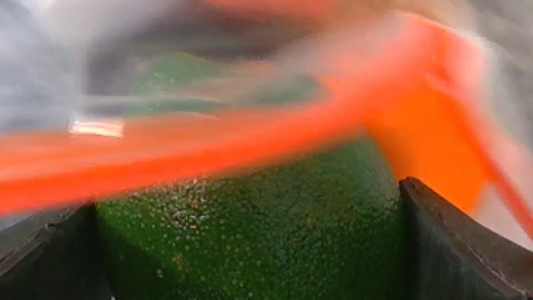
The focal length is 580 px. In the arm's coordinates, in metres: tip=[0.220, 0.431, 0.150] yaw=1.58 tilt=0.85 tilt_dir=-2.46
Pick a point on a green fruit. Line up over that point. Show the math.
Green fruit: at (262, 281)
Spot straight below the gripper: (258, 188)
Gap right in the picture ≈ 0.027 m
Gap up in the picture ≈ -0.001 m
Picture right, in the arm's axes = (cos(yaw), sin(yaw)) = (cos(1.58), sin(1.58)) = (-0.009, 1.000)
Picture up, in the arm's axes = (-sin(yaw), cos(yaw)) = (-1.000, -0.009)
Move = gap right · picture right + gap up · picture up = 0.027 · (-0.009, 1.000) + (-0.001) · (-1.000, -0.009) = (0.001, 0.027) m
Goal = tip + move = (0.220, 0.431) + (0.001, 0.027) = (0.221, 0.458) m
Length of the move = √(0.001² + 0.027²) = 0.027 m
Lined up to begin with (within 0.02 m)? 0.027 ≥ 0.02, so no
